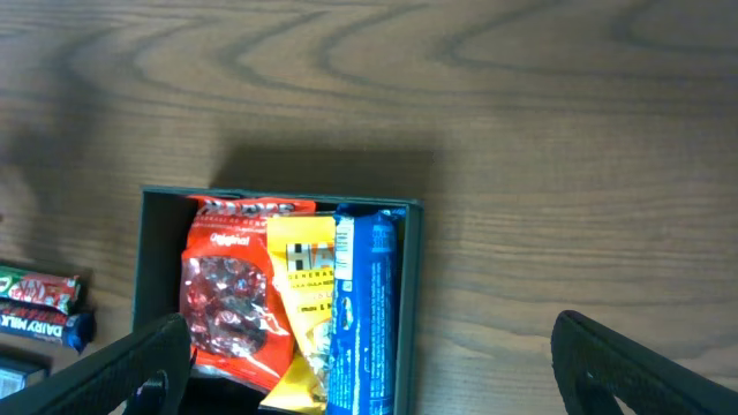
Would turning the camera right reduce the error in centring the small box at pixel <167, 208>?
no
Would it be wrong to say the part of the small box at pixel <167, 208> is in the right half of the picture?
yes
